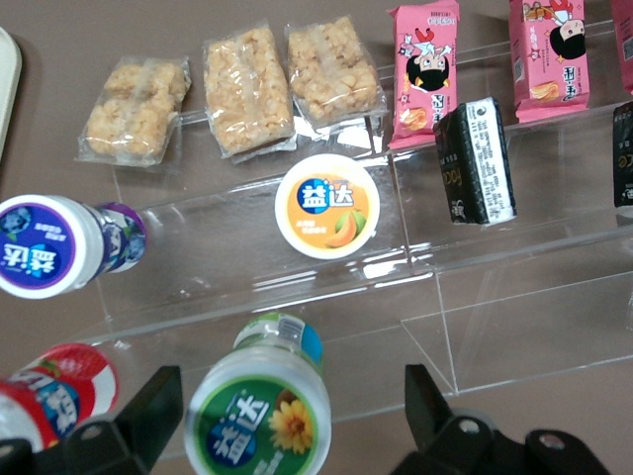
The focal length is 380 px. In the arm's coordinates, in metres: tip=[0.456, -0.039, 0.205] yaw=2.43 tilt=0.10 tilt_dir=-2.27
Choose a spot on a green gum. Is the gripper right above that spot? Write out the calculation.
Green gum: pixel (260, 413)
Spot straight below the gripper: (296, 369)
Error right in the picture ≈ -0.013 m
Error up in the picture ≈ -0.010 m
Picture right, in the arm's axes = (cos(yaw), sin(yaw)) = (cos(2.43), sin(2.43)) = (-0.757, 0.653)
Picture up, in the arm's axes = (-sin(yaw), cos(yaw)) = (-0.653, -0.757)
Move = error right × picture right + error up × picture up = -0.013 × (-0.757, 0.653) + (-0.010) × (-0.653, -0.757) = (0.016, -0.001) m
New position = tip + move = (0.456, -0.039) + (0.016, -0.001) = (0.472, -0.040) m
Distance to move = √(0.016² + (-0.001)²) = 0.016 m
Lined up (within 0.02 m)? 0.016 < 0.02, so yes
